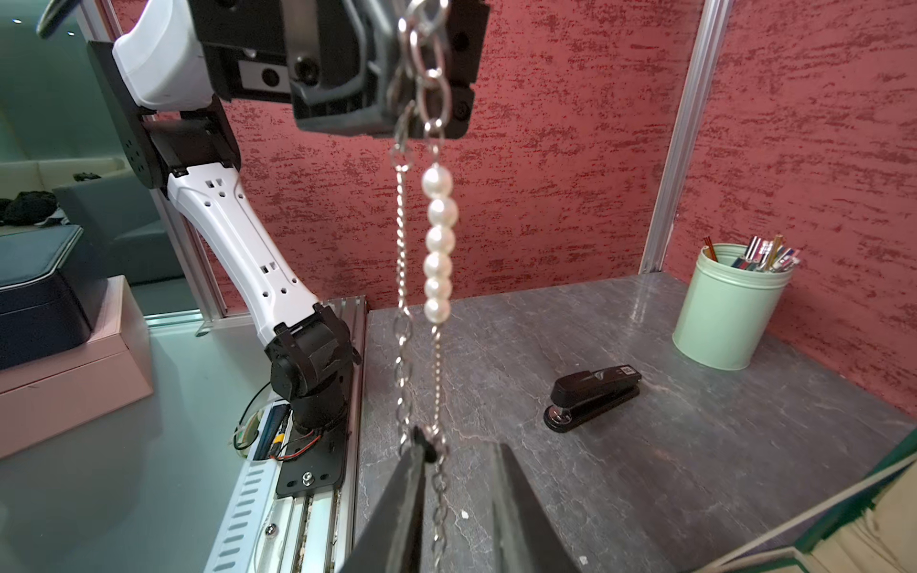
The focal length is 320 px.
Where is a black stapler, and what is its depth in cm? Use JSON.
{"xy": [587, 392], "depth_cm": 40.4}
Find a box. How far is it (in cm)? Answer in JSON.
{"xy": [84, 368], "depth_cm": 41.9}
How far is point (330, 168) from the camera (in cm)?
60.0
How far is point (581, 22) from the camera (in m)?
0.585
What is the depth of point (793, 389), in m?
0.462
